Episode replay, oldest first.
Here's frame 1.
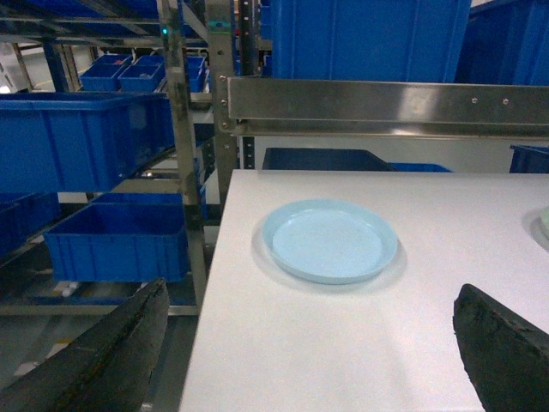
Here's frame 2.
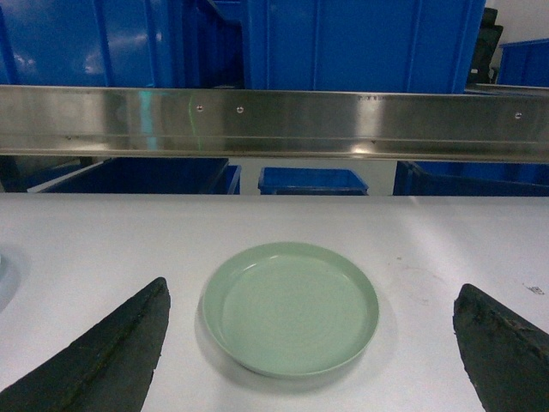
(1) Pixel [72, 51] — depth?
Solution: Approx. 46.7 centimetres
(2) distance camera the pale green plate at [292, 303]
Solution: Approx. 37.7 centimetres
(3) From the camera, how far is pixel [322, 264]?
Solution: Approx. 43.1 centimetres
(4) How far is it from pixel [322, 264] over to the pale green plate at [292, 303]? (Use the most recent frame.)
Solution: Approx. 7.5 centimetres
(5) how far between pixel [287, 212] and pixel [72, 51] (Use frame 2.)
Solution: Approx. 38.0 centimetres
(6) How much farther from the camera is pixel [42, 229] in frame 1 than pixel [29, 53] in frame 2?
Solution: 99.3 centimetres
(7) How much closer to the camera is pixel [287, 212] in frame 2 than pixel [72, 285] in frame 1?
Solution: 51.6 centimetres
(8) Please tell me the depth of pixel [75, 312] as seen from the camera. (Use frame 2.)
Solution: Approx. 36.4 centimetres
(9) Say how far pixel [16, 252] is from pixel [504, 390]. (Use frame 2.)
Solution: Approx. 54.0 centimetres
